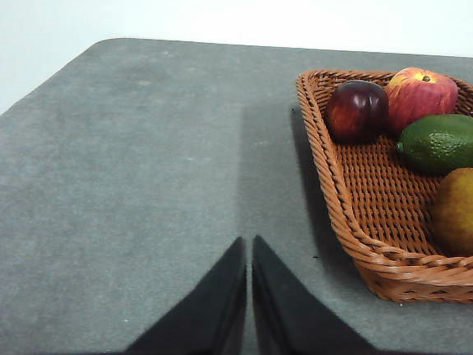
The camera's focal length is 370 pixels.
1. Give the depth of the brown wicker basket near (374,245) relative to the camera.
19.9 cm
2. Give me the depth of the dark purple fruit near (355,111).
36.0 cm
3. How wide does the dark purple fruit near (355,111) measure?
6.1 cm
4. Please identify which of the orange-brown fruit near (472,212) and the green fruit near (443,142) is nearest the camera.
the orange-brown fruit
